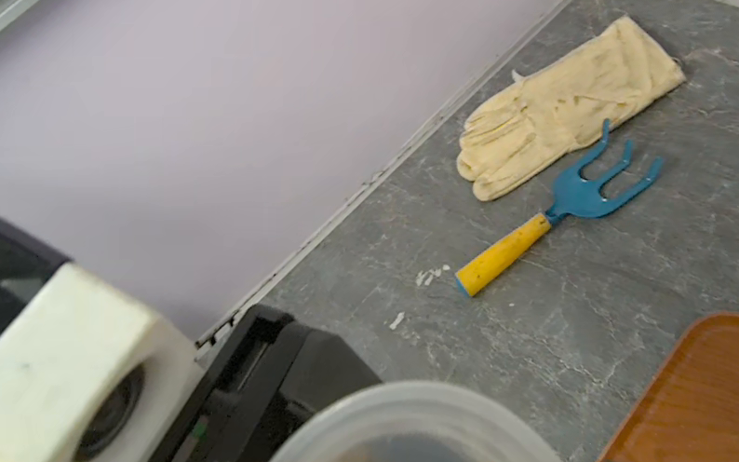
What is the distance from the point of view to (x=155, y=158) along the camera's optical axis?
666 mm

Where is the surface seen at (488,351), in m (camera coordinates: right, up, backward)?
(0.106, -0.095, -0.559)

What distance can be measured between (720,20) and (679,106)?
0.12 metres

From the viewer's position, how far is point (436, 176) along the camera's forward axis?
2.332 feet

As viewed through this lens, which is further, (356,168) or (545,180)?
(356,168)

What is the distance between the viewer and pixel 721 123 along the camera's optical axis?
1.828ft

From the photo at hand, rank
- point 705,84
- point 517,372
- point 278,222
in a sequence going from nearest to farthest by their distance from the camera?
1. point 517,372
2. point 705,84
3. point 278,222

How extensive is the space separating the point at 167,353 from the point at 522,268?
49.7 cm

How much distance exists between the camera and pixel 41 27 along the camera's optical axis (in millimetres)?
567

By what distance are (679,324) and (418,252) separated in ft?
0.86

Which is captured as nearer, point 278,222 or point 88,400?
point 88,400

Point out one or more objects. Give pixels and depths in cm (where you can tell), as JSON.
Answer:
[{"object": "cream work glove", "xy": [563, 115], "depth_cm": 64.9}, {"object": "yellow handle", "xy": [507, 255], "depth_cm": 58.8}, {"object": "lid", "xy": [418, 421]}]

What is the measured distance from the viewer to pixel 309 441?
3.76 inches

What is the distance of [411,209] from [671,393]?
324 millimetres

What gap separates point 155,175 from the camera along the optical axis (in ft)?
2.21

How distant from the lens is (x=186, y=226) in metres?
0.72

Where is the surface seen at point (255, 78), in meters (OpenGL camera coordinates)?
(-0.121, 0.157, -0.675)

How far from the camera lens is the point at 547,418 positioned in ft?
1.65
